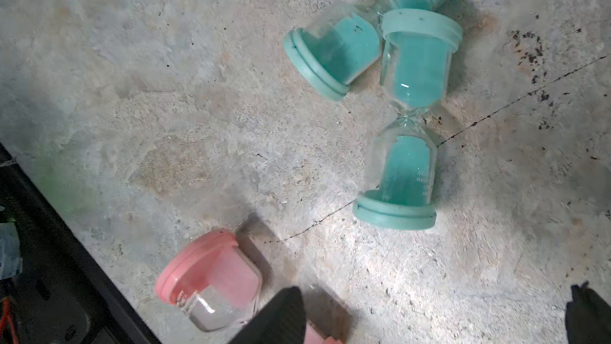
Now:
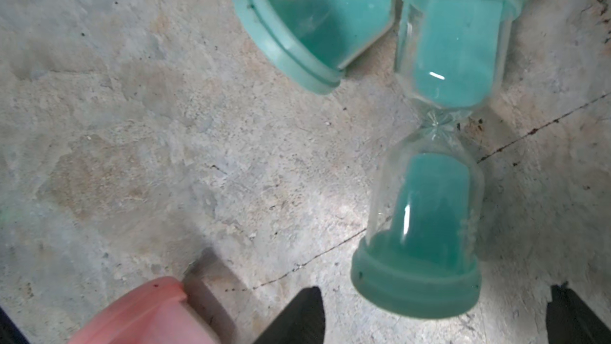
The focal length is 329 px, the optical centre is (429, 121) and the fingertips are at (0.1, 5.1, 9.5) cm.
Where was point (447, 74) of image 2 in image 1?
[412, 85]
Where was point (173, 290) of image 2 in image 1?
[230, 237]
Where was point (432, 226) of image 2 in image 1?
[405, 179]
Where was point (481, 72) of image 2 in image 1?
[435, 84]
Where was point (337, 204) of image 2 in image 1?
[344, 178]
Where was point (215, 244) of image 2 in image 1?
[258, 209]
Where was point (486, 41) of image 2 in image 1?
[437, 65]
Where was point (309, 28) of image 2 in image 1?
[327, 58]
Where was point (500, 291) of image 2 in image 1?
[454, 233]
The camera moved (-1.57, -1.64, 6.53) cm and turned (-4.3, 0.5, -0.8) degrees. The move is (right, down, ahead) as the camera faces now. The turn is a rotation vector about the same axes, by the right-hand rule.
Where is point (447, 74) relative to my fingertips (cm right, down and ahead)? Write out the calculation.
Match in image 1: (412, 85)
Lens distortion: small
Corrected for the turn = (412, 85) rotated by (4.3, -0.5, 0.8) degrees = (410, 59)
Parallax in x = 410 - 447 = -37 px
Pixels from centre = 410 - 429 = -19 px
Depth = (focal length · move right - pixels from centre · move ahead) / parallax = (329 · (-1.57) - (-19) · 6.53) / (-37) = (-516.53 - (-124.07)) / (-37) = -392.46 / (-37) = 10.6 cm
Right of the camera = (x - centre x) · depth / focal length = (447 - 429) · 10.6 / 329 = 0.6 cm
Down from the camera = (y - centre y) · depth / focal length = (74 - 121) · 10.6 / 329 = -1.5 cm
Offset = (right, down, depth) - fingertips = (0.6, -1.5, 10.6) - (0.1, 5.1, 9.5) = (0.5, -6.6, 1.1) cm
If I closed now, would that point be between the fingertips? no
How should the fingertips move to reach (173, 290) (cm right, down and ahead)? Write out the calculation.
Match in image 1: (230, 237)
Lens distortion: small
Corrected for the turn = (230, 237) rotated by (4.3, -0.5, 0.8) degrees = (229, 208)
Parallax in y = 208 - 290 = -82 px
Pixels from centre = 208 - 121 = 87 px
Depth = (focal length · move down - pixels from centre · move ahead) / parallax = (329 · (-1.64) - 87 · 6.53) / (-82) = (-539.56 - 568.11) / (-82) = -1107.67 / (-82) = 13.5 cm
Right of the camera ≈ -10.6 cm
Down from the camera ≈ 6.5 cm
Offset = (right, down, depth) - fingertips = (-10.6, 6.5, 13.5) - (0.1, 5.1, 9.5) = (-10.7, 1.4, 4.0) cm
If I closed now, would that point be between the fingertips? no
